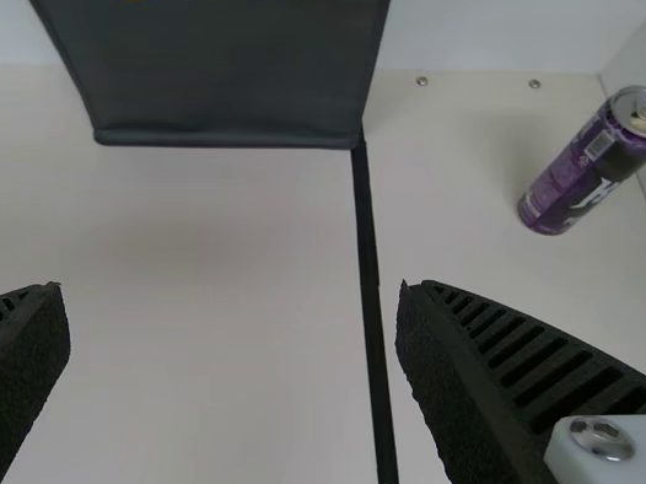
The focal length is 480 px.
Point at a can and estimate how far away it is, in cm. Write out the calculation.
Position in the image: (617, 141)
Edge pixels: (573, 139), (619, 185)
Span in the image = sqrt((619 - 573)^2 + (185 - 139)^2) = 65 px
Actual span: about 5.3 cm
Depth = focal length * actual span / span in the image = 480 * 5.3 / 65 = 39.1 cm
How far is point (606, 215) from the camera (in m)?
0.502
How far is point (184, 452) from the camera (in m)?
0.399
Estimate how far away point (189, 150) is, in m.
0.529
